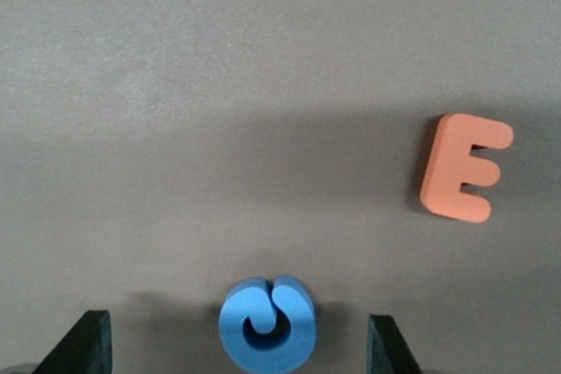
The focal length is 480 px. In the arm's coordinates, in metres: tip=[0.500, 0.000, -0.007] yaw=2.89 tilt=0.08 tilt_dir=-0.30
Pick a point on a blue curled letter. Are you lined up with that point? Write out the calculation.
Blue curled letter: pixel (268, 324)
Spot straight below the gripper: (239, 341)
Offset right in the image ≈ 0.010 m
Offset up in the image ≈ 0.009 m
Image right, in the arm's axes = (cos(yaw), sin(yaw)) = (cos(2.89), sin(2.89)) = (-0.969, 0.249)
Image up, in the arm's axes = (-sin(yaw), cos(yaw)) = (-0.249, -0.969)
Move = offset right × image right + offset up × image up = 0.010 × (-0.969, 0.249) + 0.009 × (-0.249, -0.969) = (-0.012, -0.006) m
Goal = tip + move = (0.500, 0.000) + (-0.012, -0.006) = (0.488, -0.006) m
Distance to move = √((-0.012)² + (-0.006)²) = 0.013 m
Lined up (within 0.02 m)? 0.013 < 0.02, so yes
